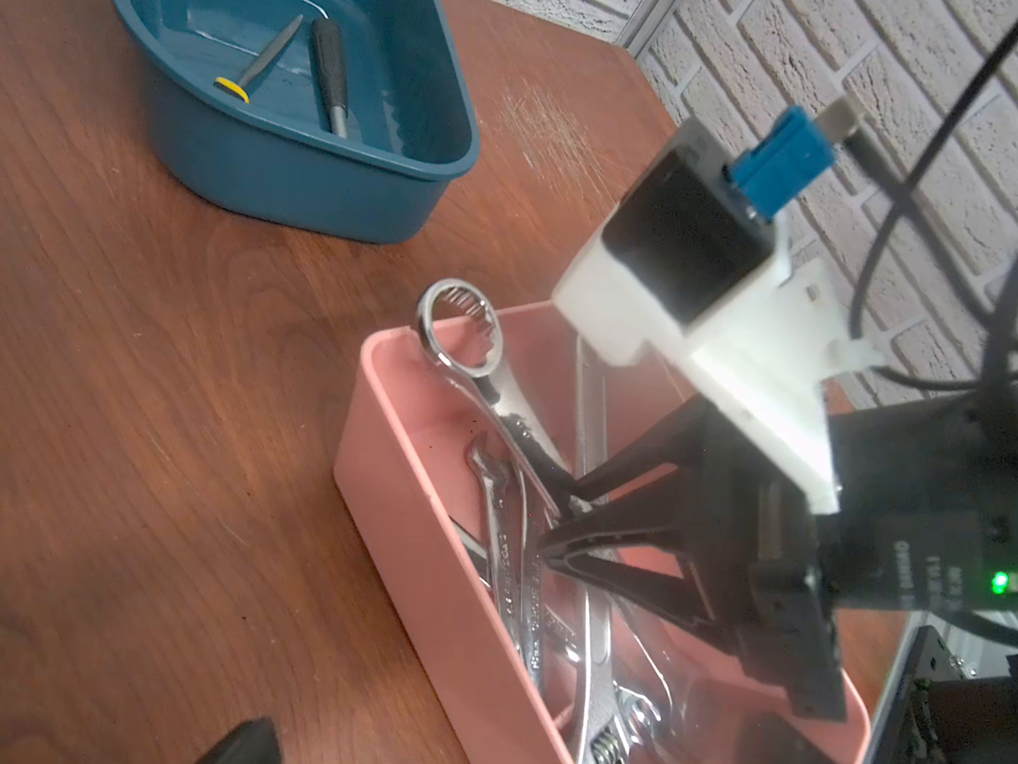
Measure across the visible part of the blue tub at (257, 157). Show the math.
Physical size: about 15.3 cm
Edge pixels: (150, 121), (476, 121)
Size in pixels = 476 - 150 = 326 px
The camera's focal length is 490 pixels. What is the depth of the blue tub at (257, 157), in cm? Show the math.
Distance from the camera = focal length * physical size / size in pixels = 490 * 15.3 / 326 = 23.0 cm
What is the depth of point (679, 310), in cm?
12.6
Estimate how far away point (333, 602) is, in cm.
20.1
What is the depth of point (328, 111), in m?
0.298
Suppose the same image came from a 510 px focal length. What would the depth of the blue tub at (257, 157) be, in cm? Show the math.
Distance from the camera = focal length * physical size / size in pixels = 510 * 15.3 / 326 = 23.9 cm
